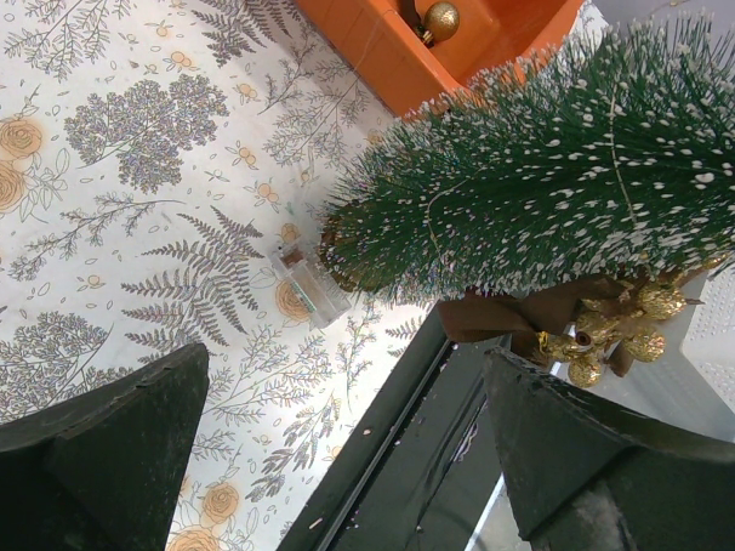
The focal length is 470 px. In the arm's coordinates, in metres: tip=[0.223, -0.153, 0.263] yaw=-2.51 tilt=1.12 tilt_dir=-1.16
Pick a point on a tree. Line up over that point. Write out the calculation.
Tree: at (587, 166)
Going straight down, the gripper lands at: (210, 378)
Gap right in the image ≈ 0.059 m
Gap up in the image ≈ 0.057 m
Image right, in the arm's axes = (cos(yaw), sin(yaw)) = (cos(-2.51), sin(-2.51)) = (-0.807, -0.590)
Image up, in the arm's axes = (-sin(yaw), cos(yaw)) = (0.590, -0.807)
Move = gap right * image right + gap up * image up = 0.059 * (-0.807, -0.590) + 0.057 * (0.590, -0.807) = (-0.014, -0.081) m
Target = tip + move = (0.223, -0.153) + (-0.014, -0.081) = (0.209, -0.234) m
Length of the move = sqrt((-0.014)^2 + (-0.081)^2) = 0.082 m
Already lined up (within 0.02 m)? 0.082 >= 0.02, so no
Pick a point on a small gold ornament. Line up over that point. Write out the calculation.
Small gold ornament: at (660, 300)
Going straight down, the gripper lands at: (210, 378)
Gap right in the image ≈ 0.109 m
Gap up in the image ≈ 0.023 m
Image right, in the arm's axes = (cos(yaw), sin(yaw)) = (cos(-2.51), sin(-2.51)) = (-0.807, -0.590)
Image up, in the arm's axes = (-sin(yaw), cos(yaw)) = (0.590, -0.807)
Move = gap right * image right + gap up * image up = 0.109 * (-0.807, -0.590) + 0.023 * (0.590, -0.807) = (-0.074, -0.083) m
Target = tip + move = (0.223, -0.153) + (-0.074, -0.083) = (0.149, -0.236) m
Length of the move = sqrt((-0.074)^2 + (-0.083)^2) = 0.111 m
Already lined up (within 0.02 m)? 0.111 >= 0.02, so no
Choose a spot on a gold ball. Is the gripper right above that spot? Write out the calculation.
Gold ball: at (647, 345)
Going straight down, the gripper lands at: (210, 378)
Gap right in the image ≈ 0.118 m
Gap up in the image ≈ 0.008 m
Image right, in the arm's axes = (cos(yaw), sin(yaw)) = (cos(-2.51), sin(-2.51)) = (-0.807, -0.590)
Image up, in the arm's axes = (-sin(yaw), cos(yaw)) = (0.590, -0.807)
Move = gap right * image right + gap up * image up = 0.118 * (-0.807, -0.590) + 0.008 * (0.590, -0.807) = (-0.091, -0.076) m
Target = tip + move = (0.223, -0.153) + (-0.091, -0.076) = (0.132, -0.229) m
Length of the move = sqrt((-0.091)^2 + (-0.076)^2) = 0.119 m
Lined up (within 0.02 m)? 0.119 >= 0.02, so no
